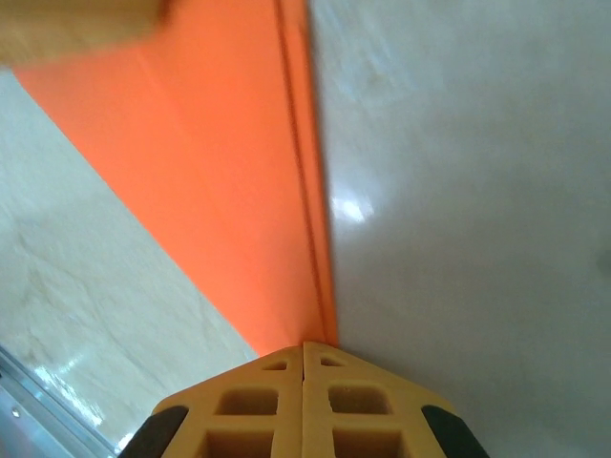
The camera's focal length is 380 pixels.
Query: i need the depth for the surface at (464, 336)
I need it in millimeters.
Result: around 69 mm
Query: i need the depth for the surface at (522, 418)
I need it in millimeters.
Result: around 69 mm
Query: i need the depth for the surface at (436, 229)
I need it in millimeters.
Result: around 64 mm
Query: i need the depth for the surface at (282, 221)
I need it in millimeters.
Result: around 79 mm
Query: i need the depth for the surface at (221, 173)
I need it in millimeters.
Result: around 83 mm
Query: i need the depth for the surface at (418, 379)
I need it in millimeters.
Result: around 79 mm
